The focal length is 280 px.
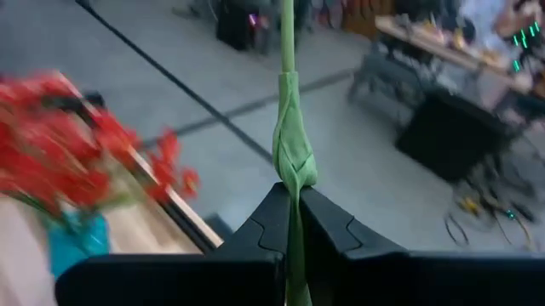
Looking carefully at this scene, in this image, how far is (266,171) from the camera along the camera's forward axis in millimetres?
1869

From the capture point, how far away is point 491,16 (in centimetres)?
225.1

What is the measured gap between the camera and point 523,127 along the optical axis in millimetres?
2291

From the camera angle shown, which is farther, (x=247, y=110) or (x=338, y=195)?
(x=247, y=110)

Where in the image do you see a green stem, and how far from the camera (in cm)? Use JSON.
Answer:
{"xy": [292, 161], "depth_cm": 10.1}

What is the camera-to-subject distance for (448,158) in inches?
85.57

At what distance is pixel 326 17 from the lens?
4.71 meters

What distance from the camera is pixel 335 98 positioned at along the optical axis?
114.61 inches

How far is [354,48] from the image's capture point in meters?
4.25

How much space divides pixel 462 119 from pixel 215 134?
181.6 centimetres

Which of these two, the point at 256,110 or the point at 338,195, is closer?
the point at 338,195

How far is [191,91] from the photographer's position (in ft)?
7.89

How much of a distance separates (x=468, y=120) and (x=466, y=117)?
0.03 meters

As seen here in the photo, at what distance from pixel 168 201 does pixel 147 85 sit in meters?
2.08

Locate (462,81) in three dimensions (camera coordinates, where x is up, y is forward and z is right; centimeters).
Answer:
(60.6, 239.7, 167.1)

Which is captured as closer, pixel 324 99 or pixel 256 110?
pixel 256 110

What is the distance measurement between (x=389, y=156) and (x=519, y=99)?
1.13m

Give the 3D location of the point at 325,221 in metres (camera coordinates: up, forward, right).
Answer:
(-0.019, 0.073, 0.014)
